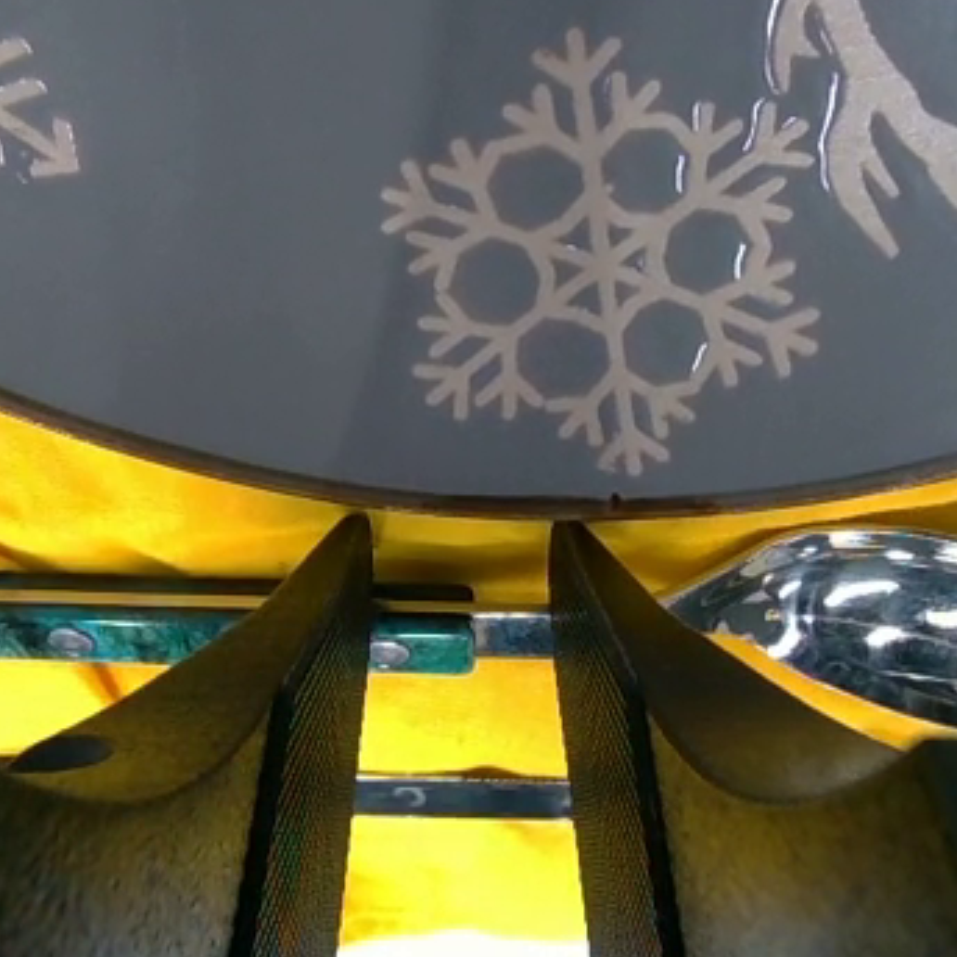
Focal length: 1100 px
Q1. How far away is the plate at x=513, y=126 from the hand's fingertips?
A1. 2.7 in.

